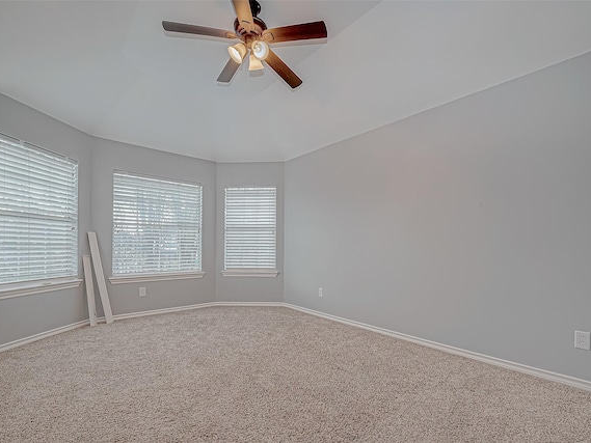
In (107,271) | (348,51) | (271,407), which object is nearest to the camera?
(271,407)

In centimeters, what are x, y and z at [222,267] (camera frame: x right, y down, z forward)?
(-115, 73, 559)

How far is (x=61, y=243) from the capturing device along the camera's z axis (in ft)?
13.5

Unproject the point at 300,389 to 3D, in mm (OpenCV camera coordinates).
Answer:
(38, 1196, 2492)

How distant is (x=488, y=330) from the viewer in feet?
9.84

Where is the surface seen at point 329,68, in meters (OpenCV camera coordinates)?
(0.34, -1.50, 3.44)

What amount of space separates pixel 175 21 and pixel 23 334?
11.0 ft

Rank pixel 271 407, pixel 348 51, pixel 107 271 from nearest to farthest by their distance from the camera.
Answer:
pixel 271 407 → pixel 348 51 → pixel 107 271

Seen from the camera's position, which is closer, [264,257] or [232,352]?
[232,352]

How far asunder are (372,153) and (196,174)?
2.76 m

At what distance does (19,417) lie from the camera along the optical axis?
2.14 m

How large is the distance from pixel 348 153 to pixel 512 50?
211 centimetres

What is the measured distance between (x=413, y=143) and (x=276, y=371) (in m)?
2.60

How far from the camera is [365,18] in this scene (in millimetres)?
2769

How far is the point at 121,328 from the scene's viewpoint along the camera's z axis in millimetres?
4202

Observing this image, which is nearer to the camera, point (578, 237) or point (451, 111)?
point (578, 237)

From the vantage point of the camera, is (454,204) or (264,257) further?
(264,257)

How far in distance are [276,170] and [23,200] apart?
3.19m

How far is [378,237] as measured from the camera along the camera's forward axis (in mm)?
4036

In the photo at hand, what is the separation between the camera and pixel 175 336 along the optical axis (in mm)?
3839

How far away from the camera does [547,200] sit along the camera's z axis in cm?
266

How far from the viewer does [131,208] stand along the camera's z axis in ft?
16.0

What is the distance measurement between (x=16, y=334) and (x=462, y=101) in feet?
15.9
